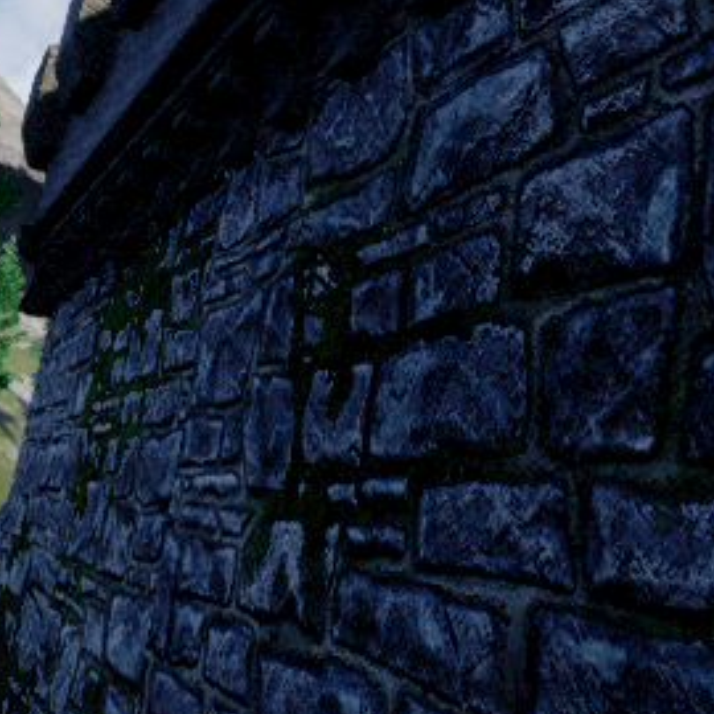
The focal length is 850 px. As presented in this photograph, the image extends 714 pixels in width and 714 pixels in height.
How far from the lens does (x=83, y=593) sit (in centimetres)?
864

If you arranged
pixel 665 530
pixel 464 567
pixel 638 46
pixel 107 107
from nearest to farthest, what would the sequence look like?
pixel 665 530, pixel 638 46, pixel 464 567, pixel 107 107

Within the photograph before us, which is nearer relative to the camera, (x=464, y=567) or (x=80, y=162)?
(x=464, y=567)

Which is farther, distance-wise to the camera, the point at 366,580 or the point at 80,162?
the point at 80,162

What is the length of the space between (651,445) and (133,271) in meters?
7.77

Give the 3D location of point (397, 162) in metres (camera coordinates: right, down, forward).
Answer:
(0.23, -1.09, 4.56)

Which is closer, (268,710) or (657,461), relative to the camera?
(657,461)

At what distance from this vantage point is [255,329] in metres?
6.01

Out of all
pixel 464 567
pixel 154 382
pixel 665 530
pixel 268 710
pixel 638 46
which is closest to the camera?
pixel 665 530

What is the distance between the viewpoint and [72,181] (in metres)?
11.4

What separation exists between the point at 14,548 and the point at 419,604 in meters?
9.82

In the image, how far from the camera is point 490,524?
3419 millimetres

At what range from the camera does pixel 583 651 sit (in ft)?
9.55

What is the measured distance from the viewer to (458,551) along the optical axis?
11.7 feet

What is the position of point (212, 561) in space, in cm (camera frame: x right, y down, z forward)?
(-91, 126, 591)

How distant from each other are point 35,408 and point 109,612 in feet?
20.7

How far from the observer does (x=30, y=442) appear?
1301cm

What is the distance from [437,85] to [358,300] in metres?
1.25

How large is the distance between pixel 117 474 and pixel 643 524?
6505 mm

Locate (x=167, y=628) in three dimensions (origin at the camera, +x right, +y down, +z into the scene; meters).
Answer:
(-1.28, 1.80, 6.43)

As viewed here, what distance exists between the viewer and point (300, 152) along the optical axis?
587 centimetres

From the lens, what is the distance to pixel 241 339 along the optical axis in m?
6.20

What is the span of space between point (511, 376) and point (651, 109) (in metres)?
1.18
